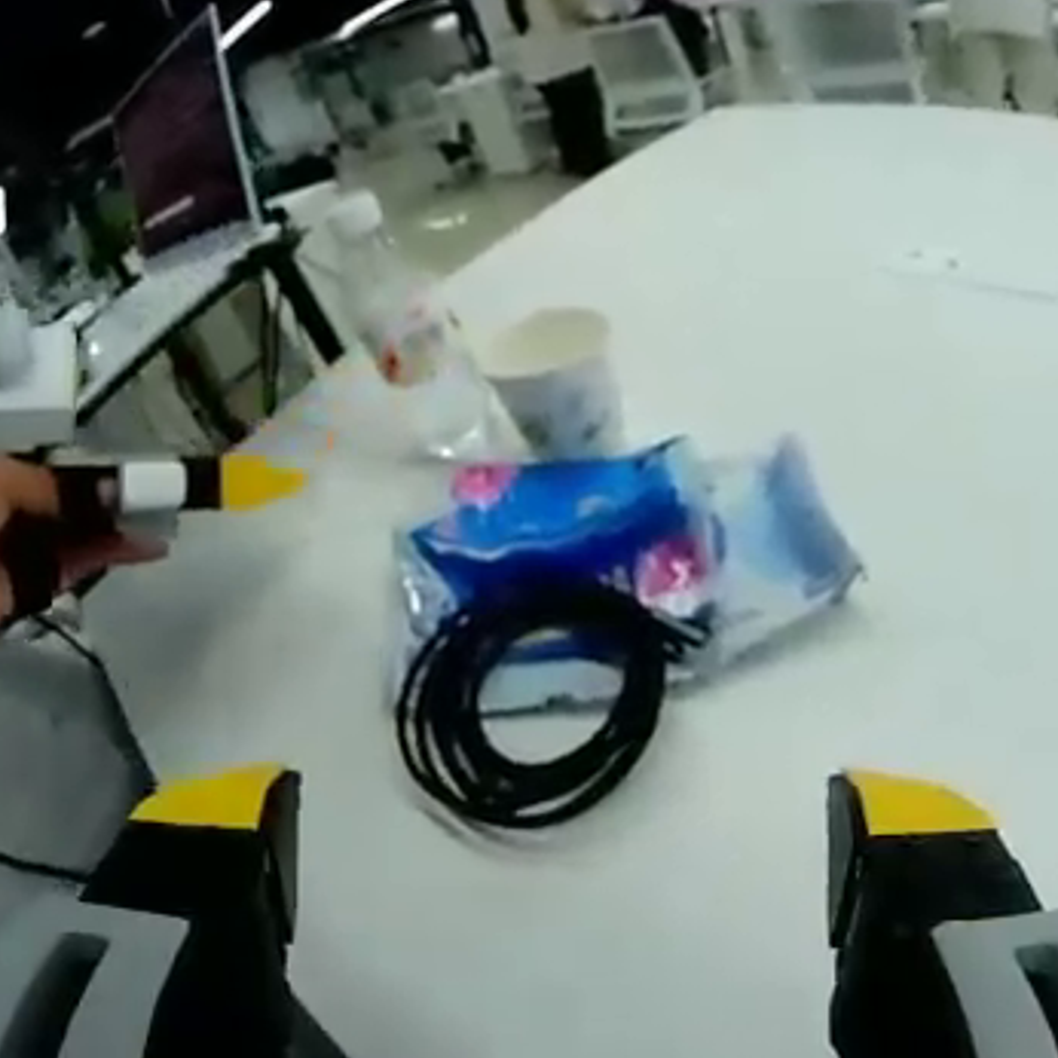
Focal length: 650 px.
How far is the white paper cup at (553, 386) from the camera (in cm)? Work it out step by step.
Actual size ≈ 5.8 cm
Endpoints: (500, 396), (614, 375)
Size in the image = √((614 − 500)² + (396 − 375)²) = 116 px
Distance from the camera = focal length × actual size ÷ size in the image = 650 × 5.8 ÷ 116 = 32.5 cm
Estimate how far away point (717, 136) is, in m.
0.866
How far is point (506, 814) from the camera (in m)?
0.220
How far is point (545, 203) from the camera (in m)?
3.156
